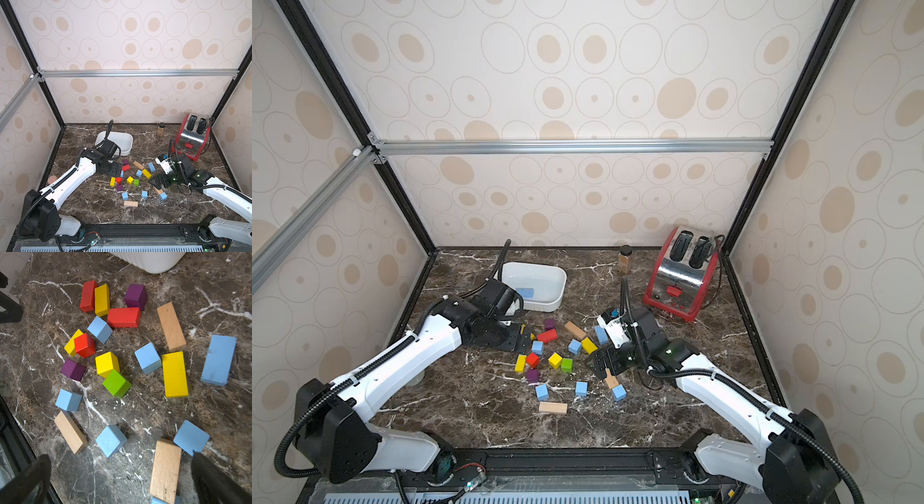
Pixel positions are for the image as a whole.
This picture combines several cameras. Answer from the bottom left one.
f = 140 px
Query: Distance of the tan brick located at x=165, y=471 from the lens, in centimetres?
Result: 17.2
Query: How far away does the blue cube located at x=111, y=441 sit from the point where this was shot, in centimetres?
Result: 20.6
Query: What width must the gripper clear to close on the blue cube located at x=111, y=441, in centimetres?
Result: 3.8
